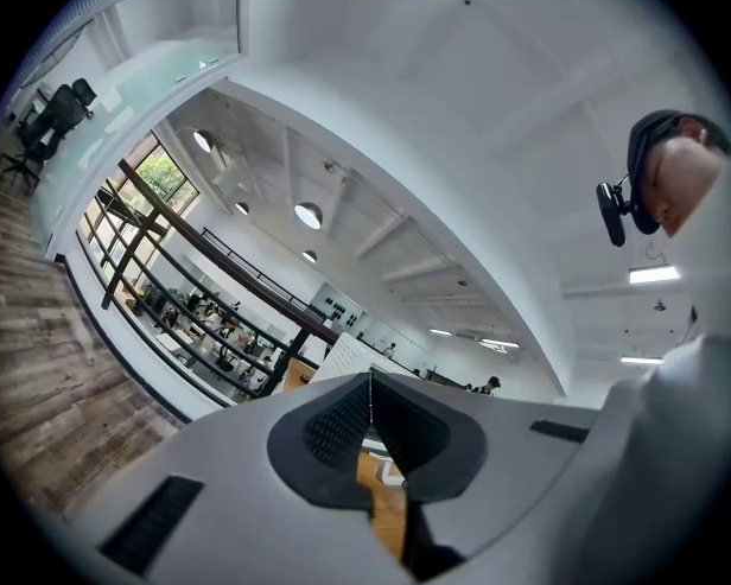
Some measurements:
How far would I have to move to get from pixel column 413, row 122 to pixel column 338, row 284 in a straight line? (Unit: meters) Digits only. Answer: 5.60
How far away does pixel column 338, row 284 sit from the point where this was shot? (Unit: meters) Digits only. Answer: 6.59
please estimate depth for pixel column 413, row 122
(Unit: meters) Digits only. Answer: 1.37
